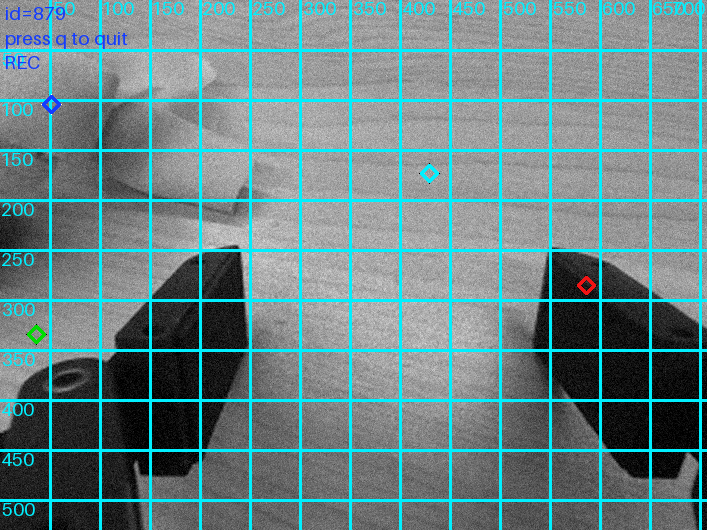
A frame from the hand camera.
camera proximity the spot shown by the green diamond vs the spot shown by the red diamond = spot shown by the red diamond
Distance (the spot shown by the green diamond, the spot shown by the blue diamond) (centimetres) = 5
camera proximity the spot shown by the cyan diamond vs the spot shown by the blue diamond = spot shown by the blue diamond
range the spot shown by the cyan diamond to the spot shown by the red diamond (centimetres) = 6
